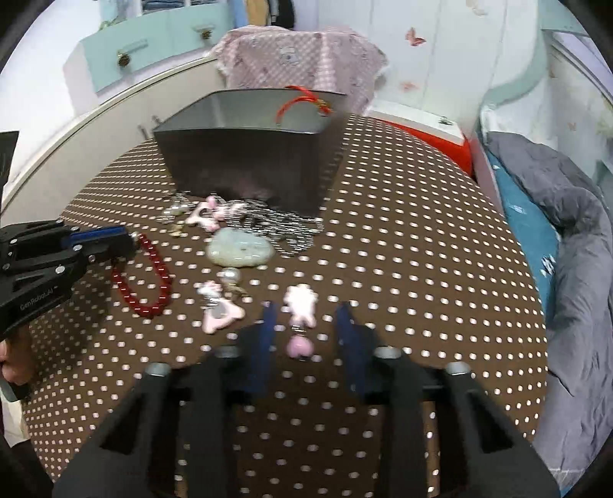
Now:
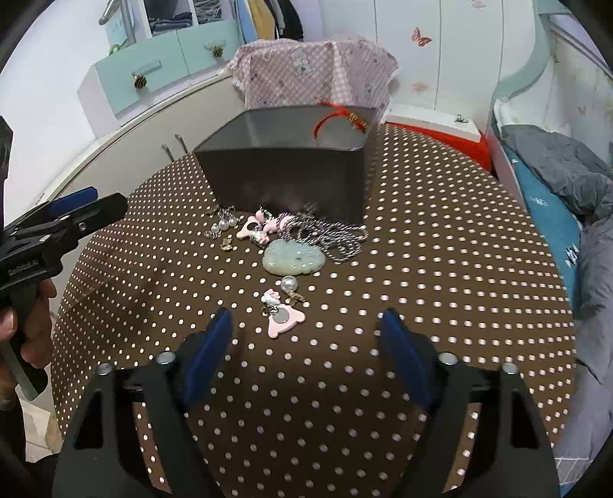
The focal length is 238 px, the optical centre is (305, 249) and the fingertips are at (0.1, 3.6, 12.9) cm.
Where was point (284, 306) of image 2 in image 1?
[223, 300]
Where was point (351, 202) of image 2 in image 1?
[305, 191]
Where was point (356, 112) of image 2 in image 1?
[325, 99]
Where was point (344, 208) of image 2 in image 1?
[299, 198]
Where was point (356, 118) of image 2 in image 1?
[323, 104]
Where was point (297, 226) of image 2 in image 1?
[247, 214]
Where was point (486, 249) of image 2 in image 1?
[454, 252]
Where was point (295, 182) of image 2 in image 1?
[251, 167]
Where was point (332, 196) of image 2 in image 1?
[285, 183]
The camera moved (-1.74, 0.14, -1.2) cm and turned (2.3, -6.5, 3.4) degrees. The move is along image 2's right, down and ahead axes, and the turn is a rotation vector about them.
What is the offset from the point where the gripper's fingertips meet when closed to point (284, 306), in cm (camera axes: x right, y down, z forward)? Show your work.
In image 1: (223, 300)
Lens distortion: too large to triangulate
Estimated depth ≈ 14.3 cm
Right of the camera = (x − centre x) × depth ÷ focal length = (284 − 305) × 14.3 ÷ 238 = -1.3 cm
Down from the camera = (y − centre y) × depth ÷ focal length = (306 − 249) × 14.3 ÷ 238 = 3.4 cm
From the fingertips = (right, down, depth) − fingertips = (-1.3, 3.4, 14.3) − (0.1, 3.6, 12.9) = (-1.4, -0.2, 1.4) cm
Between the fingers? maybe
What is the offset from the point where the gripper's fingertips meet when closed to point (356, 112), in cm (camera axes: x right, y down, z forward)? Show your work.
In image 1: (325, 99)
Lens distortion: too large to triangulate
Estimated depth ≈ 19.1 cm
Right of the camera ≈ 4.7 cm
Down from the camera ≈ -12.8 cm
From the fingertips = (right, down, depth) − fingertips = (4.7, -12.8, 19.1) − (0.1, 3.6, 12.9) = (4.6, -16.4, 6.2) cm
Between the fingers? no
